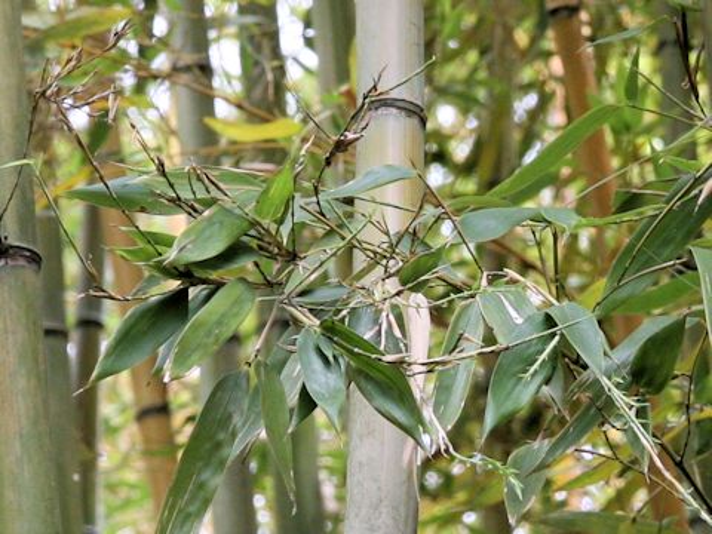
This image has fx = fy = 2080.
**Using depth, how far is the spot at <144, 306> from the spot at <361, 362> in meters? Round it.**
Best guess: 0.2 meters.

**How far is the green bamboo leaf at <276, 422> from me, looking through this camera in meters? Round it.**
1.8 meters or so.

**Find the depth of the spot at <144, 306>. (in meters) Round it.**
Depth: 1.8 meters.

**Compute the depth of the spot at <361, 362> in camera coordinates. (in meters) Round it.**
1.8 meters or so.

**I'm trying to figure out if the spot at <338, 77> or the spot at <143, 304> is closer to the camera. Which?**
The spot at <143, 304> is closer to the camera.

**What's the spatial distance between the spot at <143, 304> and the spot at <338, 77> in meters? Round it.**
Roughly 0.8 meters in a straight line.

